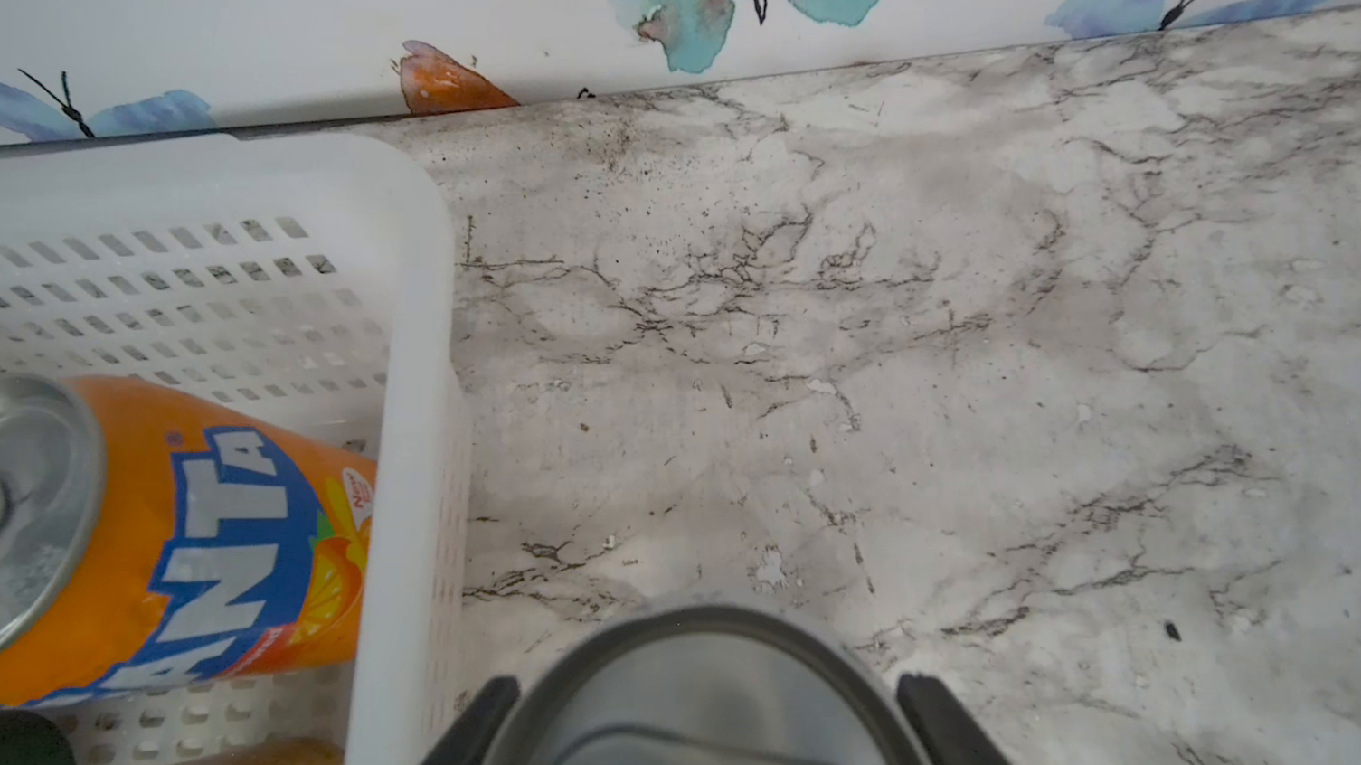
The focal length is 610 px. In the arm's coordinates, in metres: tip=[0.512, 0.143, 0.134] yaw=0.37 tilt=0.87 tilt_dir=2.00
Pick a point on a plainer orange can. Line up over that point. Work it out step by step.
Plainer orange can: pixel (92, 537)
Spot straight below the gripper: (701, 720)
Gap right in the picture ≈ -0.112 m
Gap up in the picture ≈ 0.027 m
Picture right, in the arm's axes = (cos(yaw), sin(yaw)) = (cos(0.37), sin(0.37)) = (0.932, 0.362)
Picture up, in the arm's axes = (-sin(yaw), cos(yaw)) = (-0.362, 0.932)
Move = gap right × picture right + gap up × picture up = -0.112 × (0.932, 0.362) + 0.027 × (-0.362, 0.932) = (-0.114, -0.015) m
Goal = tip + move = (0.512, 0.143) + (-0.114, -0.015) = (0.398, 0.128) m
Distance to move = √((-0.114)² + (-0.015)²) = 0.115 m
Lined up before the move (within 0.02 m)? 0.115 ≥ 0.02, so no
